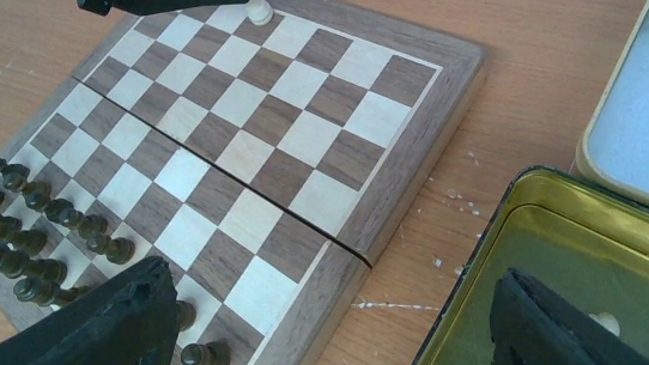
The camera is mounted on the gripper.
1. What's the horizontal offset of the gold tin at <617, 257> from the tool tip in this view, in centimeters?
right 13.6 cm
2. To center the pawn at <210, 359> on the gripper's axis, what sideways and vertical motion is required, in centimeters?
left 5.9 cm / down 12.6 cm
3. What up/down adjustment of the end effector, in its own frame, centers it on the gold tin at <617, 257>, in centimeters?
down 9.0 cm
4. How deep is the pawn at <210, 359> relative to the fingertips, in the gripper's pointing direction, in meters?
0.072 m
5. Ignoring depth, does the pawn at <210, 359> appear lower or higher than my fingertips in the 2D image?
lower
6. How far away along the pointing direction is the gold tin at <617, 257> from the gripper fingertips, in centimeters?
10.2 cm
